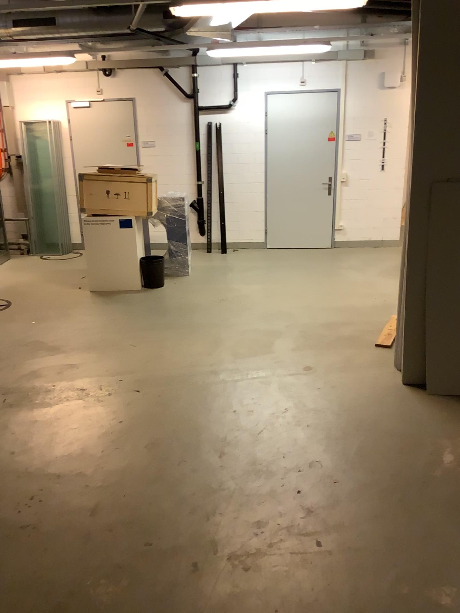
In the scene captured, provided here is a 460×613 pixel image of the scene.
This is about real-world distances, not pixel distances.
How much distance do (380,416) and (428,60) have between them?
2.23 metres

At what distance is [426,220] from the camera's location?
11.0 ft

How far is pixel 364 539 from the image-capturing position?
2162 millimetres

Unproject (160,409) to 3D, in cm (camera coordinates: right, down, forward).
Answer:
(-44, 71, 330)

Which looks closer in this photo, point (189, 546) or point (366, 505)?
point (189, 546)

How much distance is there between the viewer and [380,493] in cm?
243

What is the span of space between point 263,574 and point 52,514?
1.03 metres

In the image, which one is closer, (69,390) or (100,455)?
(100,455)

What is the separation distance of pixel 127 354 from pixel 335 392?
5.66 feet

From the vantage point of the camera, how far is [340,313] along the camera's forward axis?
16.2ft

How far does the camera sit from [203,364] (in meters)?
3.96

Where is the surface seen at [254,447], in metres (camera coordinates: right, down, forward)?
(0.14, 0.83, 2.85)

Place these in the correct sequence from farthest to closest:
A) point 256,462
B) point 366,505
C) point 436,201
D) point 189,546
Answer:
point 436,201, point 256,462, point 366,505, point 189,546

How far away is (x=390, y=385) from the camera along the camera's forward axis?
3.49m

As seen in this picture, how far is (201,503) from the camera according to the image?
2416mm

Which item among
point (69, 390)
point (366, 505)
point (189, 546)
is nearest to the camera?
point (189, 546)

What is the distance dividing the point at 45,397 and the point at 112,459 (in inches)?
37.4

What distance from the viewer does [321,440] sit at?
2.88 meters

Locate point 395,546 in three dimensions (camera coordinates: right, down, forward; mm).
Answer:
(693, 1027, 2121)

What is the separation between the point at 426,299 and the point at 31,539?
269cm

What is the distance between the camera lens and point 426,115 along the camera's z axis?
3.21m

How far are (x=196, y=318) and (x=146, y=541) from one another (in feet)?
9.51
